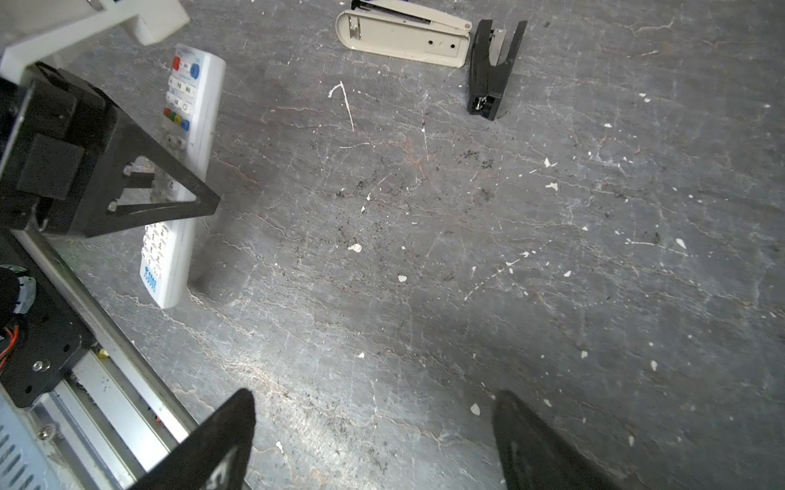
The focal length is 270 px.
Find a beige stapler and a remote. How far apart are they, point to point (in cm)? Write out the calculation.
Beige stapler: pixel (391, 27), depth ≈ 31.2 cm
Remote: pixel (197, 67), depth ≈ 19.3 cm
Difference in the image plane ≈ 18.3 cm
Depth difference = 31.2 - 19.3 = 11.9 cm
Straight-line distance = √(difference in the image plane² + depth difference²) = √(18.3² + 11.9²) = 21.8 cm
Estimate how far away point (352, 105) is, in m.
0.32
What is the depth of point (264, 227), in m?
0.28
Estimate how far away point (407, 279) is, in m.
0.25
